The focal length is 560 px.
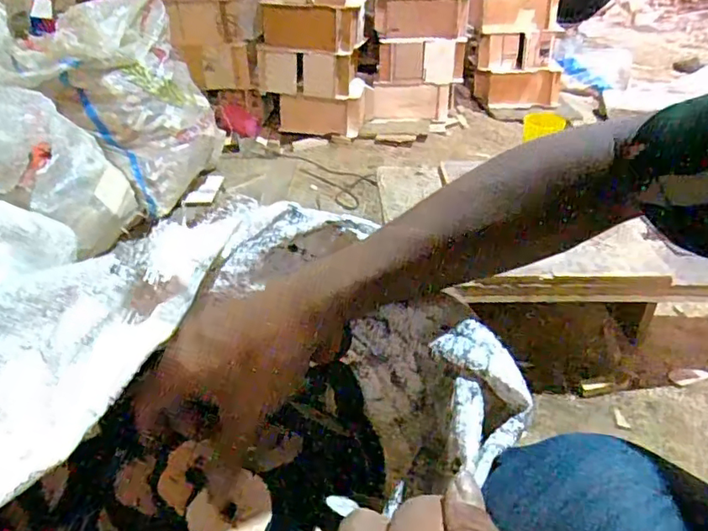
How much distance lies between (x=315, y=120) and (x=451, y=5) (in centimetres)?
54.4

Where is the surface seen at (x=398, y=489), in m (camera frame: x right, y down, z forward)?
(0.025, 0.124, 0.315)

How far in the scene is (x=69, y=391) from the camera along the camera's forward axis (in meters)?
0.28

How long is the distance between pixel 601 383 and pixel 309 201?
808mm

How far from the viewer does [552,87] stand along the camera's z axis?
1900 mm

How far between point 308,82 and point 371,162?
0.33 metres

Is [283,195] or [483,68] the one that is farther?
[483,68]

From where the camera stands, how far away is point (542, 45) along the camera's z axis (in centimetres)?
182.2

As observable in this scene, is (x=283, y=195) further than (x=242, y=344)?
Yes

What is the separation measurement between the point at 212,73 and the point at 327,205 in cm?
62.3

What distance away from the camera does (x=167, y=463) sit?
363mm

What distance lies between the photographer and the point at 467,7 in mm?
1675

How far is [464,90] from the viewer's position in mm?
1841

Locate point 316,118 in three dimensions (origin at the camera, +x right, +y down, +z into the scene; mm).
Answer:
(-119, -469, 1741)

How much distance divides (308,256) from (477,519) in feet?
0.75

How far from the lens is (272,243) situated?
15.14 inches

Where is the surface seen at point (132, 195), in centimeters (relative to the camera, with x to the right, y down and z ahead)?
(-43.6, -14.0, 109.6)

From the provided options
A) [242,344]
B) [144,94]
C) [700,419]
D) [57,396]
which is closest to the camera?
[57,396]

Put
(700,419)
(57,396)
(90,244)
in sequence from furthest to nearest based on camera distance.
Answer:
(90,244) → (700,419) → (57,396)

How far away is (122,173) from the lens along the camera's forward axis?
108.8cm

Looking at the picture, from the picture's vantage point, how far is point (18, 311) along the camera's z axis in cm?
35.7

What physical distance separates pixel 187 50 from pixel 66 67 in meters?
0.66

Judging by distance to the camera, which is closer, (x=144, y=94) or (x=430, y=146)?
(x=144, y=94)
